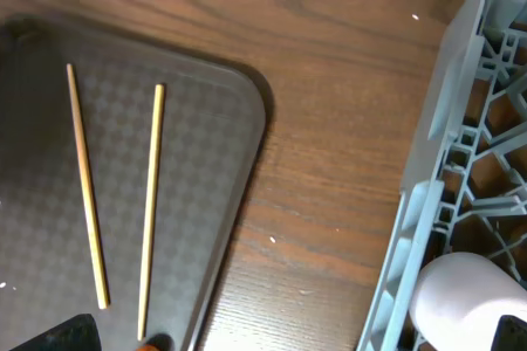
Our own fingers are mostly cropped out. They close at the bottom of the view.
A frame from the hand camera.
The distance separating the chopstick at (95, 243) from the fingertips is 34 cm.
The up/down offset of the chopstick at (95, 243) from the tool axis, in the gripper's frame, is 11 cm down.
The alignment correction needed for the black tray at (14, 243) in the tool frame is 29 cm to the left and 12 cm down.
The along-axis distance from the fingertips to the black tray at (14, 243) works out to 25 cm.
